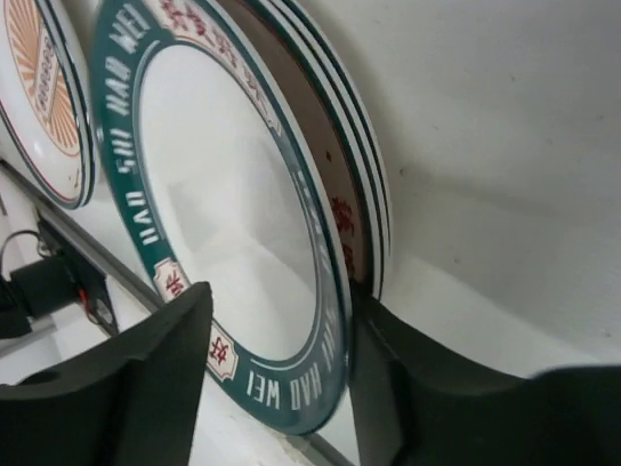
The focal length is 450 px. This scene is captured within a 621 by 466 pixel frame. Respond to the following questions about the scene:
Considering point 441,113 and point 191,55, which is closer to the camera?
point 441,113

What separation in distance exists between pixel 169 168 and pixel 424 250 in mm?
138

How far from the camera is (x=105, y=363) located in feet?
0.26

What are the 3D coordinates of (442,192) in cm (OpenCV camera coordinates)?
(4.1, -1.3, 14.3)

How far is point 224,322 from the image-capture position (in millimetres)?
241

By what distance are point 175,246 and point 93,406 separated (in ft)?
0.67

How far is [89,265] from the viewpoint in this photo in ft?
1.51

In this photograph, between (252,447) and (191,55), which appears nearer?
(191,55)

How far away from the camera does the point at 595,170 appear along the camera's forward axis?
0.11 meters

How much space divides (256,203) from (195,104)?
1.94 inches

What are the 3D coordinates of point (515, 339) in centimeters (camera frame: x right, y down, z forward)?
(6.5, 3.4, 14.5)

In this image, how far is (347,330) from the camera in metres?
0.12

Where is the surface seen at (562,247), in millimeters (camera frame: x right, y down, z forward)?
(68, 4, 124)

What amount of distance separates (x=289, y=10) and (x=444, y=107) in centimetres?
5.4

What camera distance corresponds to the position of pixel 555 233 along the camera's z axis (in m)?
0.12

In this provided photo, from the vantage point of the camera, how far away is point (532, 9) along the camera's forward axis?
0.11m

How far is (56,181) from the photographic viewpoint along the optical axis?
382 millimetres

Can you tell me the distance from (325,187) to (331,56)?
0.04m

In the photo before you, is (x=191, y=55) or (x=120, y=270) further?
(x=120, y=270)

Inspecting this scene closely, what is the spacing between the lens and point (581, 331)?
129 millimetres

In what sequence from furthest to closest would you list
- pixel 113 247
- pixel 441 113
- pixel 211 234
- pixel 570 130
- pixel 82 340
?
pixel 82 340, pixel 113 247, pixel 211 234, pixel 441 113, pixel 570 130

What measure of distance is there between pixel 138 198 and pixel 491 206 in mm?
190

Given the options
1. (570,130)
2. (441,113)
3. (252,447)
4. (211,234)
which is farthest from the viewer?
(252,447)
